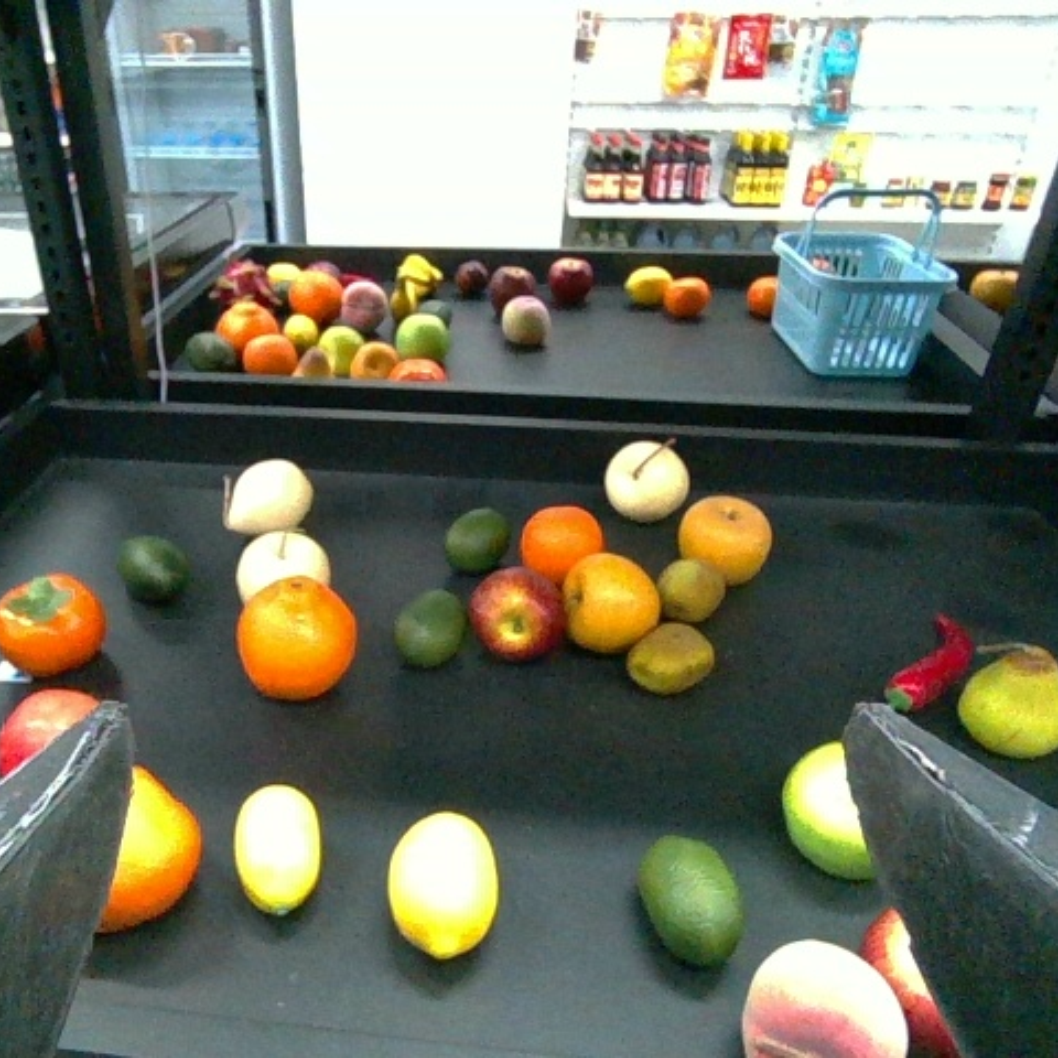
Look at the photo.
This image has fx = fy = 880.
Q: If a line-scan sensor read this frame column by column starting from the right edge, which would it capture first, the slimmer yellow fruit at <278, 849> or the dark green fruit at <688, 895>?
A: the dark green fruit
Q: Which way would a fan aimed from the lemon at the dark green fruit at <688, 895> push the air, right or left as seen by the camera?
A: right
Q: If x-coordinates increased from the right edge toward the left edge, would the slimmer yellow fruit at <278, 849> have a higher x-coordinate than the lemon?
A: yes
